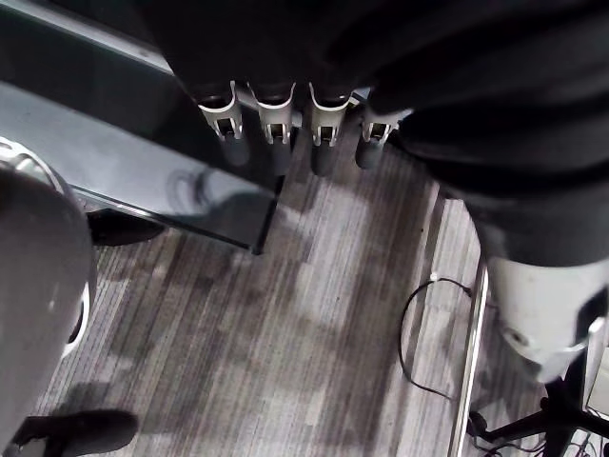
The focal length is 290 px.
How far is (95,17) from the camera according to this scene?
15.59 inches

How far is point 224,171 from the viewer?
0.46 metres

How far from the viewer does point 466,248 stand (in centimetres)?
84.0

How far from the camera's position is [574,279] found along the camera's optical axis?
0.273ft

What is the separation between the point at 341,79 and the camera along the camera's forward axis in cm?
7.3

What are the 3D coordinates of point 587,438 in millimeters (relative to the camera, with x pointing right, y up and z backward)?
(989, -730, -1018)

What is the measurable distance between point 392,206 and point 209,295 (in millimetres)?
489

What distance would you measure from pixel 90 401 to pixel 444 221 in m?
0.88

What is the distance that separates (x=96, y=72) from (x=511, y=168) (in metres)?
0.52

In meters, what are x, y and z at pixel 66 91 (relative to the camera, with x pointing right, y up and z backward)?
(-0.330, 0.192, -0.384)

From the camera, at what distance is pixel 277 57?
72 millimetres

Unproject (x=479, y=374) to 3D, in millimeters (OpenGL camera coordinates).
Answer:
(482, -403, -843)

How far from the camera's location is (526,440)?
34.69 inches

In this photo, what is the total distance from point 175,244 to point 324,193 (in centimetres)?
33.9

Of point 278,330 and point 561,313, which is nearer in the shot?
point 561,313

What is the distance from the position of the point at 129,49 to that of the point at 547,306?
21.48 inches

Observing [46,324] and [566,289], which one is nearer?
[566,289]

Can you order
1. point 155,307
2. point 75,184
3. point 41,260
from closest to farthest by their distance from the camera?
point 41,260 < point 75,184 < point 155,307

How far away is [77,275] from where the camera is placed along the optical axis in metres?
0.20

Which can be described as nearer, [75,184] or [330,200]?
[75,184]

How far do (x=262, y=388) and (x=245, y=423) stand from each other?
71mm

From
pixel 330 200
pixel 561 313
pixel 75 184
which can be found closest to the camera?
pixel 561 313

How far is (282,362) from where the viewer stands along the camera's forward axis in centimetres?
62.5
